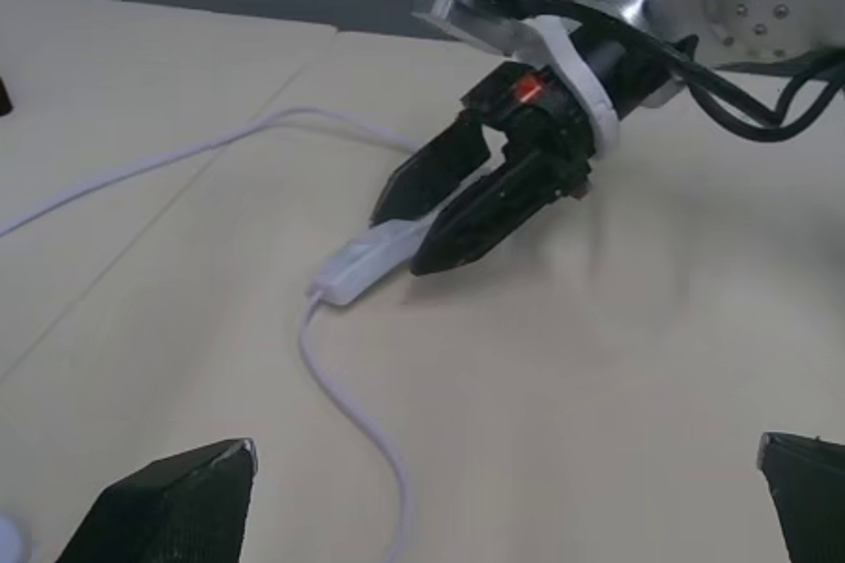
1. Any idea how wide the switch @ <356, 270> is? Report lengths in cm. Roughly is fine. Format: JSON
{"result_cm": 2}
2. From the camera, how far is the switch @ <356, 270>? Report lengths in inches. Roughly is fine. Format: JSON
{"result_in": 13}
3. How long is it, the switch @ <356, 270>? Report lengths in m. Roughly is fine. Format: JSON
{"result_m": 0.08}
